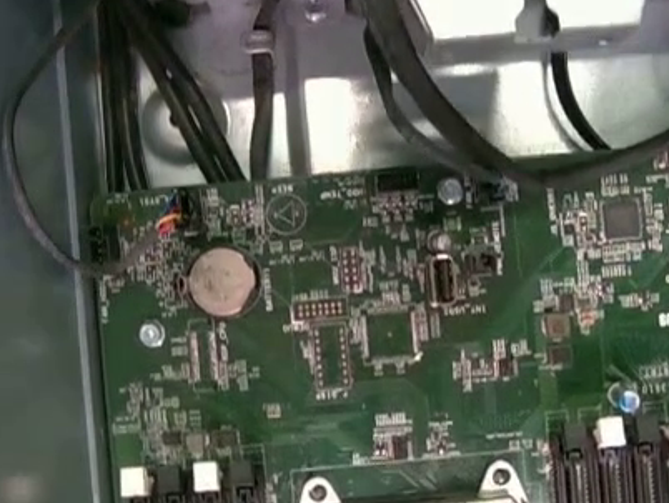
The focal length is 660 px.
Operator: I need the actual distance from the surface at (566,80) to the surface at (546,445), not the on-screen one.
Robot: 11.4 centimetres.
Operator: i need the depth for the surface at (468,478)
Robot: 19.7 centimetres.
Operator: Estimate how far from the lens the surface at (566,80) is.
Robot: 20.6 centimetres.
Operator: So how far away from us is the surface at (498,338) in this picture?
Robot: 19.9 centimetres.
